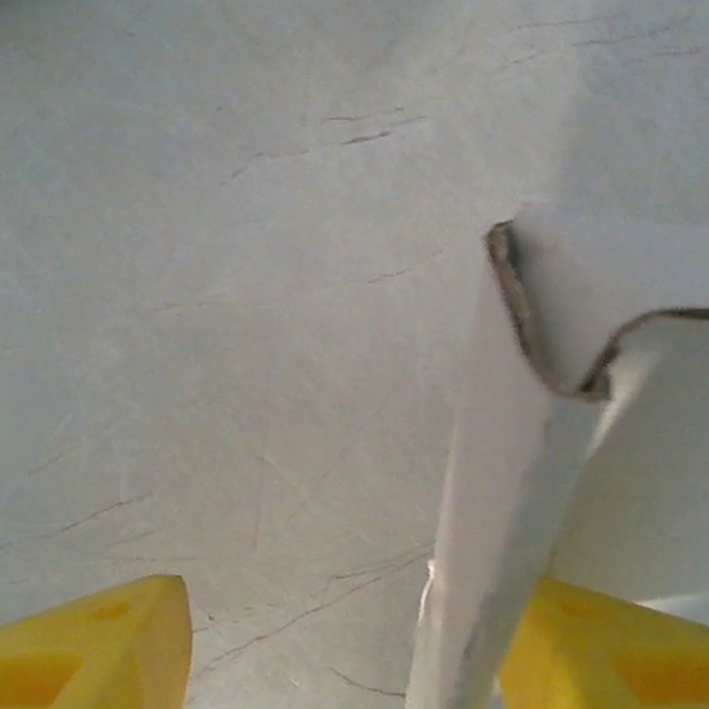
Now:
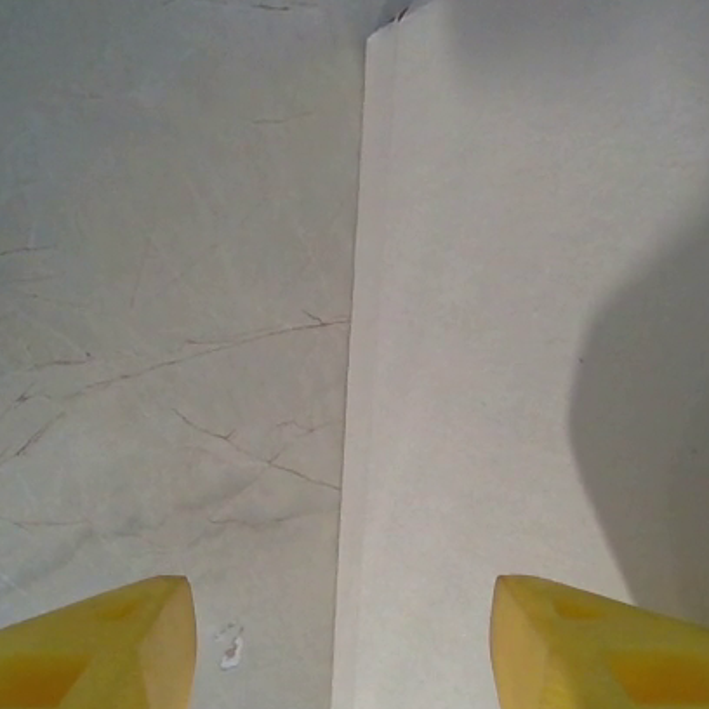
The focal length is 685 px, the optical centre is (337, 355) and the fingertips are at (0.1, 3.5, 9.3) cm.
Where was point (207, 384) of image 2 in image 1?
[369, 629]
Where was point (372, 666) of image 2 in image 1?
out of view
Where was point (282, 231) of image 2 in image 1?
[433, 409]
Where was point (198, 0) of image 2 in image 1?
[275, 158]
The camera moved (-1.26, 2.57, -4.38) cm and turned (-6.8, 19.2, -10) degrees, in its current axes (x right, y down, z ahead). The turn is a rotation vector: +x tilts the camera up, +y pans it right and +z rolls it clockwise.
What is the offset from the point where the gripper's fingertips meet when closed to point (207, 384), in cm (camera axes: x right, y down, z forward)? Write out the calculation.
In image 1: (369, 629)
Lens distortion: small
With the camera's turn undone = (369, 629) rotated by (6.8, -19.2, 10) degrees = (95, 531)
Shift in y = 531 - 384 = 147 px
Pixels from centre = 531 - 355 = 176 px
Depth = (focal length * move down - pixels from centre * move ahead) / shift = (685 * 2.57 - 176 * (-4.38)) / 147 = (1760.45 - (-770.88)) / 147 = 2531.33 / 147 = 17.2 cm
Right of the camera = (x - centre x) * depth / focal length = (207 - 337) * 17.2 / 685 = -3.3 cm
Down from the camera = (y - centre y) * depth / focal length = (384 - 355) * 17.2 / 685 = 0.7 cm
Offset = (right, down, depth) - fingertips = (-3.3, 0.7, 17.2) - (0.1, 3.5, 9.3) = (-3.4, -2.8, 7.9) cm
Would closing now pinch that exact spot? no
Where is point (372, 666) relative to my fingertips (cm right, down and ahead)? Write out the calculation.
In image 1: out of view, so can't triangulate
Estimated depth: about 17.5 cm
Right of the camera = (x - centre x) * depth / focal length = (372 - 337) * 17.5 / 685 = 0.9 cm
Down from the camera = (y - centre y) * depth / focal length = (666 - 355) * 17.5 / 685 = 7.9 cm
Offset = (right, down, depth) - fingertips = (0.9, 7.9, 17.5) - (0.1, 3.5, 9.3) = (0.8, 4.4, 8.2) cm
Would closing now pinch that exact spot? no
